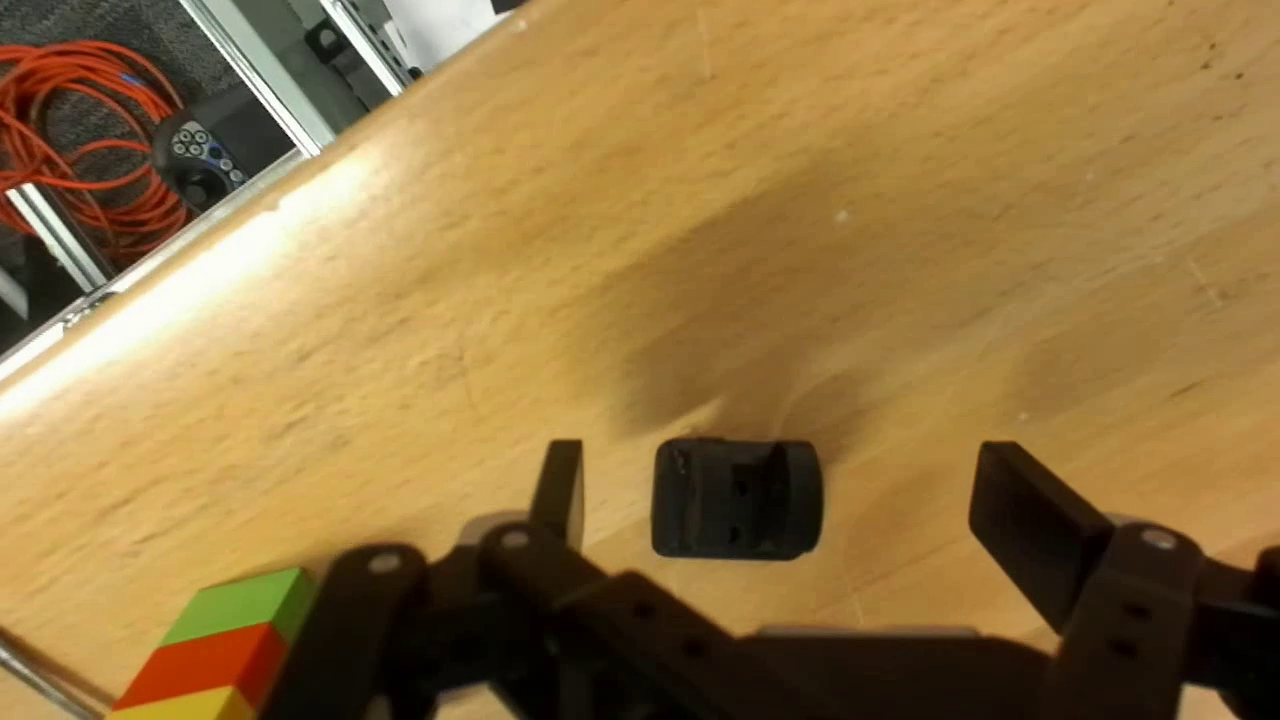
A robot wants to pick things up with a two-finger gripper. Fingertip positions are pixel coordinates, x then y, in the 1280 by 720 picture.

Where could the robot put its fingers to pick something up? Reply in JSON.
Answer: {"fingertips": [[727, 569], [738, 395]]}

